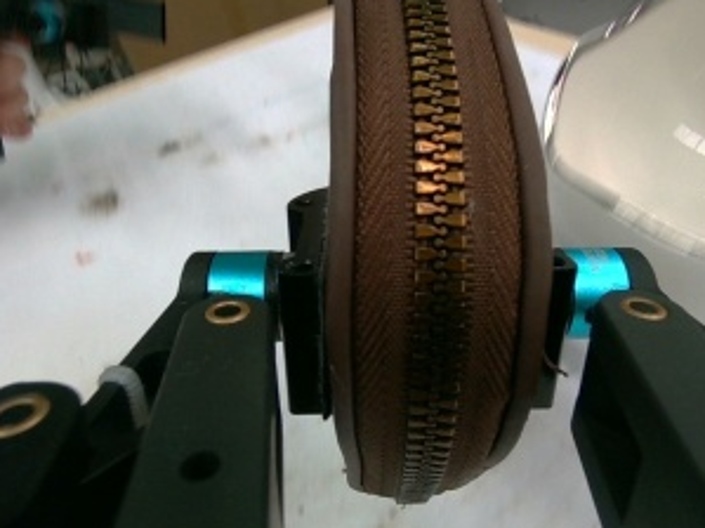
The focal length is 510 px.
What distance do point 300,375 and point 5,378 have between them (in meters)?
0.214

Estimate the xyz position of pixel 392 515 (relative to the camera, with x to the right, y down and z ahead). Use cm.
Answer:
(1.3, 8.1, 16.5)

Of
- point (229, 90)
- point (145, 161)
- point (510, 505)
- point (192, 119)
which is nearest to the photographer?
point (510, 505)

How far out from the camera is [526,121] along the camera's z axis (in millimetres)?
73

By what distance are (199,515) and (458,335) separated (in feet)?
0.131

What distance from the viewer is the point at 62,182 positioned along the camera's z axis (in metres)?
0.373

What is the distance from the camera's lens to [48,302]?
0.275 meters

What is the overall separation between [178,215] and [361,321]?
27.0 centimetres

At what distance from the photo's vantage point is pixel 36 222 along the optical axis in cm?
33.9

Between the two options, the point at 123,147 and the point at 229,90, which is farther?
the point at 229,90

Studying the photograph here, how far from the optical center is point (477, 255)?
0.225ft

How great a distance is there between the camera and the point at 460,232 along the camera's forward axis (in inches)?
2.68

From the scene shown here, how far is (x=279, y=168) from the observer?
33.8 cm

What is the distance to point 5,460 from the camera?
50 millimetres

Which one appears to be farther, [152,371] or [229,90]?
[229,90]

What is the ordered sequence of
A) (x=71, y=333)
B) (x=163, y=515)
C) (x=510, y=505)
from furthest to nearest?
(x=71, y=333), (x=510, y=505), (x=163, y=515)

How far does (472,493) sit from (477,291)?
0.121 metres

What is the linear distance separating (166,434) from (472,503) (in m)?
0.137

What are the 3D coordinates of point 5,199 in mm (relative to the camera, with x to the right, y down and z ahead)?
(-247, -46, 369)

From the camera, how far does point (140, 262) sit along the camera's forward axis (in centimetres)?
28.7

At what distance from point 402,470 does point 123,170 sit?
352 millimetres

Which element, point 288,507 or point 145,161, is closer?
point 288,507

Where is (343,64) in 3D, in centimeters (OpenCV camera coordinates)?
(-0.1, -2.9, 7.5)
